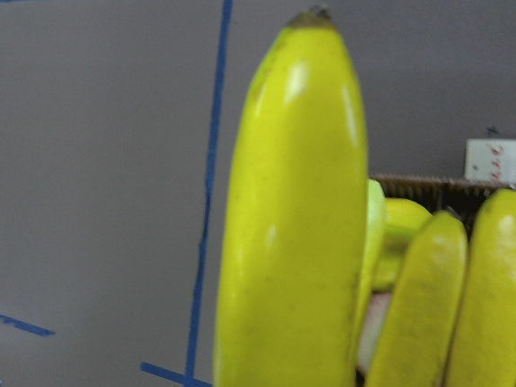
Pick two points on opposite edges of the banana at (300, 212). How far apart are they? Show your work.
True size ≈ 3.6 cm
Edge pixels: (227, 206), (365, 219)
Size in pixels = √((365 − 227)² + (219 − 206)²) = 139 px
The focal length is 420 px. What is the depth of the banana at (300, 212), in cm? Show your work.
Distance = focal length × true size / size in pixels = 420 × 3.6 / 139 = 10.9 cm
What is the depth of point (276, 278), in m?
0.105
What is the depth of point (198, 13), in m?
0.416
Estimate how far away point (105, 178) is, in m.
0.463
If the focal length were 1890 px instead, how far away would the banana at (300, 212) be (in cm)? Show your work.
Distance = focal length × true size / size in pixels = 1890 × 3.6 / 139 = 48.9 cm
